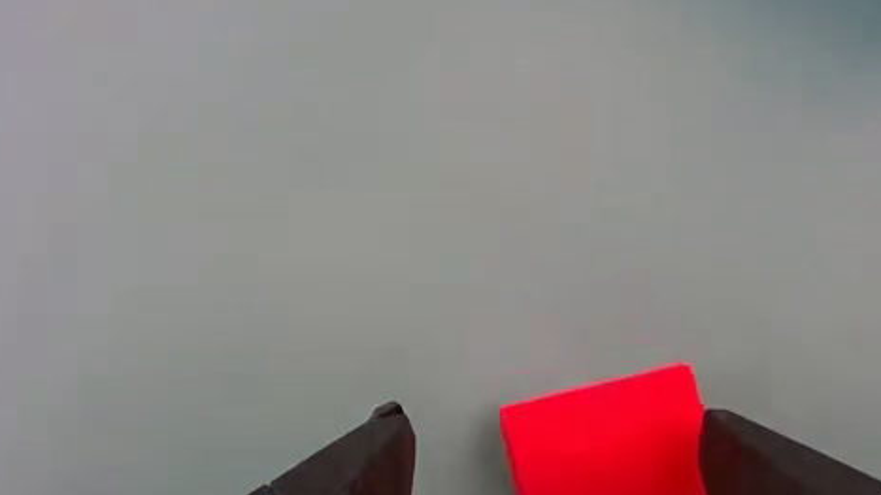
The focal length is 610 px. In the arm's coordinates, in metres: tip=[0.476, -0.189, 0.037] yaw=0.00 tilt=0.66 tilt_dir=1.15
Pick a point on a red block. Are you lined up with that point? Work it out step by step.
Red block: at (606, 463)
Where the gripper would land if lowered straight down: (561, 433)
Gap right in the picture ~ 0.008 m
Gap up in the picture ~ -0.005 m
Picture right, in the arm's axes = (cos(yaw), sin(yaw)) = (cos(0.00), sin(0.00)) = (1.000, 0.000)
Picture up, in the arm's axes = (-sin(yaw), cos(yaw)) = (0.000, 1.000)
Move = gap right * picture right + gap up * picture up = 0.008 * (1.000, 0.000) + (-0.005) * (0.000, 1.000) = (0.008, -0.005) m
Goal = tip + move = (0.476, -0.189) + (0.008, -0.005) = (0.484, -0.194) m
Length of the move = sqrt(0.008**2 + (-0.005)**2) = 0.009 m
Lined up (within 0.02 m)? 0.009 < 0.02, so yes
